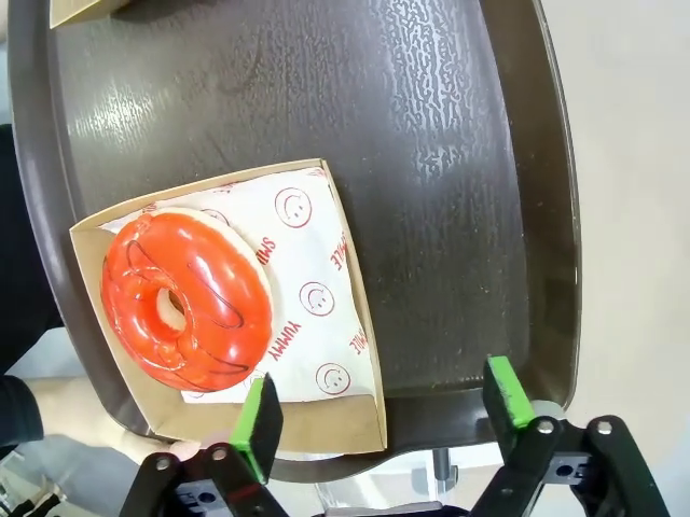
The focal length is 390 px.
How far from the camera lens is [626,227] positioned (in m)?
0.34

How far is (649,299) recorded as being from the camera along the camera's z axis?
1.175ft

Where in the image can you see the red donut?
(187,298)

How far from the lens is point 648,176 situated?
1.050ft

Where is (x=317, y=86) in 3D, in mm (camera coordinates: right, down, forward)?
(-13, -88, 181)

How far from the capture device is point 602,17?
27.9 cm

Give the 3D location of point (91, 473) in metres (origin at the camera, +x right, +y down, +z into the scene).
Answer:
(-2.018, 1.682, 2.338)

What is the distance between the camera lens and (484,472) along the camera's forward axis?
467mm

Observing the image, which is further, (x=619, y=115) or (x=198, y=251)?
(x=619, y=115)

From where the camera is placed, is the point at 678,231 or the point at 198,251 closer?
the point at 198,251

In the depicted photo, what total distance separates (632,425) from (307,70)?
1.917ft

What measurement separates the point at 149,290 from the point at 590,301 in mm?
421

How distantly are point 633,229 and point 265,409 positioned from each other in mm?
413

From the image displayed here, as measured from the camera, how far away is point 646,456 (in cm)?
42.1

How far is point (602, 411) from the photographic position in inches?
16.16

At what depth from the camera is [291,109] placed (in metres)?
0.19

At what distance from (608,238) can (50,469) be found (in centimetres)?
431.9

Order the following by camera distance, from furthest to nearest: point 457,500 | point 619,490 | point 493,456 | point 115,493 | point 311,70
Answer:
point 115,493 → point 457,500 → point 493,456 → point 311,70 → point 619,490
